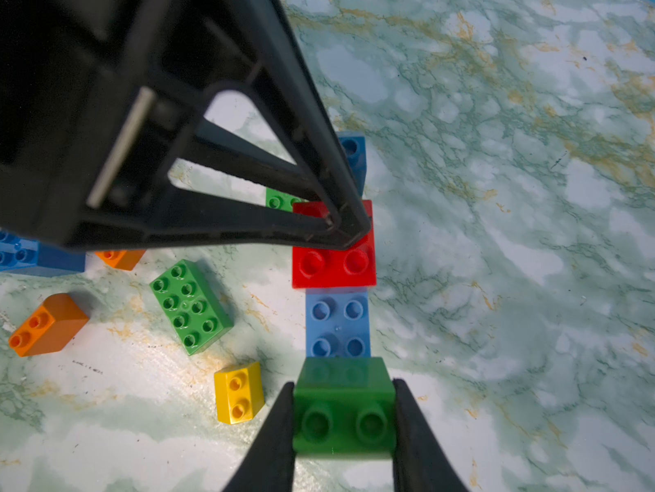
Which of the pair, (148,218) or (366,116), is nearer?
(148,218)

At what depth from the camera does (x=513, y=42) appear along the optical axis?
274 mm

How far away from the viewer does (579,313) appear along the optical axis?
220mm

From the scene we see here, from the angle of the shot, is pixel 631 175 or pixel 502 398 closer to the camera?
pixel 502 398

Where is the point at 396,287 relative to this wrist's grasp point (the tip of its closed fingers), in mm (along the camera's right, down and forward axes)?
(55, -17, 132)

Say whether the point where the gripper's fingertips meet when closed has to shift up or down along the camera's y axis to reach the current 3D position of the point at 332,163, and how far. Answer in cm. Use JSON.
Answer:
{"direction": "up", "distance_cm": 6.8}

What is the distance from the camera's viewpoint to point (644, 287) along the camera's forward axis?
223 millimetres

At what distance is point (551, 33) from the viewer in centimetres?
27.5

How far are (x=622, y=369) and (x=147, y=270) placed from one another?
392 millimetres

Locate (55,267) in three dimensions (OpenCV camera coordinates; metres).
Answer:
(-0.209, 0.016, 0.216)

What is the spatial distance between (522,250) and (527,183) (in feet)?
0.195

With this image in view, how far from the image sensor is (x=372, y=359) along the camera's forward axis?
0.350ft

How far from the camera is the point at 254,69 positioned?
0.046 meters

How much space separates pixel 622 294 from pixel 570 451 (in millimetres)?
125

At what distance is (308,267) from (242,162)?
0.142 ft

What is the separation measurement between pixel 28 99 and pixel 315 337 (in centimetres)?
9.9

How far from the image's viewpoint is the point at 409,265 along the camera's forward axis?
23.2 cm

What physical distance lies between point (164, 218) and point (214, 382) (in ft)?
0.579

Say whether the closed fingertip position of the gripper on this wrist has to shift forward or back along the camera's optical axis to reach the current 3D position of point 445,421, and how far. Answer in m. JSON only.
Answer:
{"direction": "forward", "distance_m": 0.112}

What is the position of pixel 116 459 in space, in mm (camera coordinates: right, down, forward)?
(-156, 147, 210)

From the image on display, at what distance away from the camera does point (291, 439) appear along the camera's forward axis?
81 mm

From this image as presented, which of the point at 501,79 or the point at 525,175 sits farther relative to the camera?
the point at 501,79

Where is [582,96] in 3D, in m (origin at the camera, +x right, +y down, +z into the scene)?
(0.249, -0.136, 0.260)

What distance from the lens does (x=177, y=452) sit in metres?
0.209

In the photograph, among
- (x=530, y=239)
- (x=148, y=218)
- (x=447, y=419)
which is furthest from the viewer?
(x=530, y=239)

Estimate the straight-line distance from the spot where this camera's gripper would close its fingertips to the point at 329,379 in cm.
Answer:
1.0

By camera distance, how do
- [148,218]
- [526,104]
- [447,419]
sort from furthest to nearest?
[526,104], [447,419], [148,218]
